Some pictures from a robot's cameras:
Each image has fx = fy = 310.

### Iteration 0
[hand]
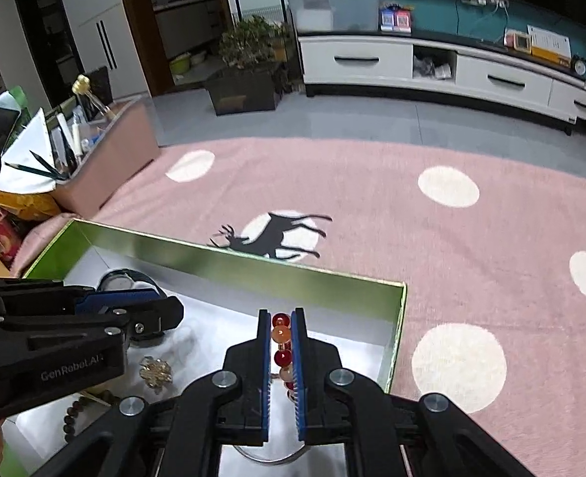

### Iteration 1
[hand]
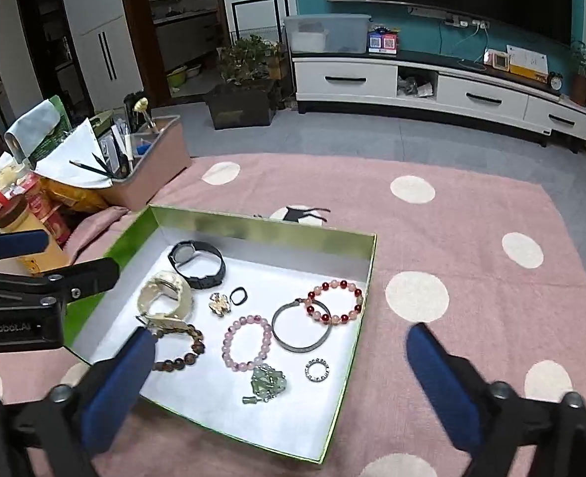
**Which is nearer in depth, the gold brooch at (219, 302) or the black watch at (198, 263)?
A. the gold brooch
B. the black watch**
A

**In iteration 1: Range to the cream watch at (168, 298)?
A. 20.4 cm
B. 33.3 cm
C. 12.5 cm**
B

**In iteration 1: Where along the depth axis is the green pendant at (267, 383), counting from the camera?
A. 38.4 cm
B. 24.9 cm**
B

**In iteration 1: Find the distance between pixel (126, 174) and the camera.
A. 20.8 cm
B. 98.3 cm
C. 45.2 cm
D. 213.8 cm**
C

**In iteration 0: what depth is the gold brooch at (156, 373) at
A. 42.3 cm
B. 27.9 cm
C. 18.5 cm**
C

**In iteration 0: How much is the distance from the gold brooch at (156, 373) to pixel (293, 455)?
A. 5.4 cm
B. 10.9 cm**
B

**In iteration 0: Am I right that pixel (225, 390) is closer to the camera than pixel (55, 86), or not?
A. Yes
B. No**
A

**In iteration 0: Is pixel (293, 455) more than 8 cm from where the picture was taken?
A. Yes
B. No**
A

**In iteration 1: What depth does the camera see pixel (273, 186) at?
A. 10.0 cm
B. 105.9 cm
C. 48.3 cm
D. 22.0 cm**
C

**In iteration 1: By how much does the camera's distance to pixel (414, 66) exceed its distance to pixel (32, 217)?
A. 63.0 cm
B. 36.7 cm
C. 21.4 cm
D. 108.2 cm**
D

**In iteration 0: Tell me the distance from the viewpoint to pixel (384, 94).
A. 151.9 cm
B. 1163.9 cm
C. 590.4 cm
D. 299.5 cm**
A

